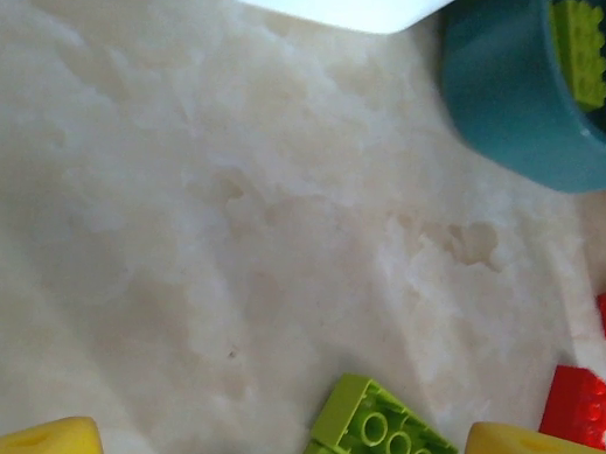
Q1. Which vertical edge of the picture, left or right, is nearest to the red lego at pixel 576,417?
A) left
B) right
A1. B

Q2. Which side should I shove the red lego at pixel 576,417 from, left or right, so it slides out of the frame across the closer side edge?
A) right
B) left
A2. B

